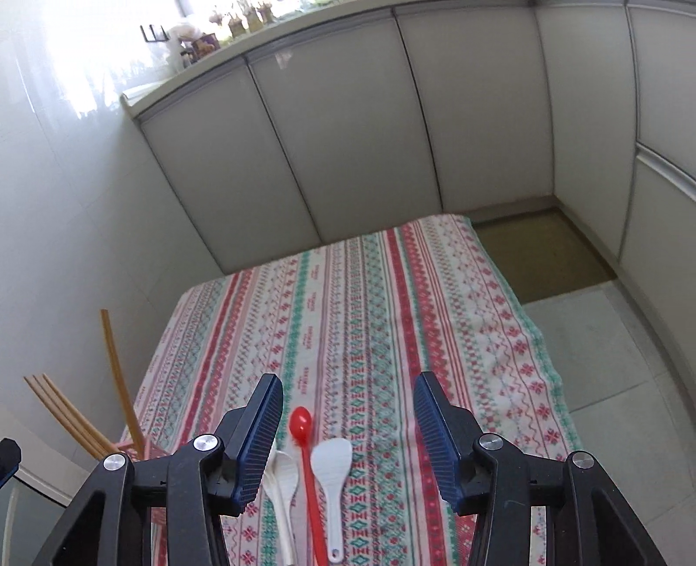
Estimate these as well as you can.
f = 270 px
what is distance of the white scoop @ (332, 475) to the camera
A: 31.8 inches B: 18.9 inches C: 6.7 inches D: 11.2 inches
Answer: D
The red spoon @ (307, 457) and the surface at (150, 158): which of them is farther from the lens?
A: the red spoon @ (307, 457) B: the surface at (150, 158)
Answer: B
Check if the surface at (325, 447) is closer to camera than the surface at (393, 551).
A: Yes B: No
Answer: B
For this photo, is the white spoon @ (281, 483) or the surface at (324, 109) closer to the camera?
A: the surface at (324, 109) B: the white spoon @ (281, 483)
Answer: B
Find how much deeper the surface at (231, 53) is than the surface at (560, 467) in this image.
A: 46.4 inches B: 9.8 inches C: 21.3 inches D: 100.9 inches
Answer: C
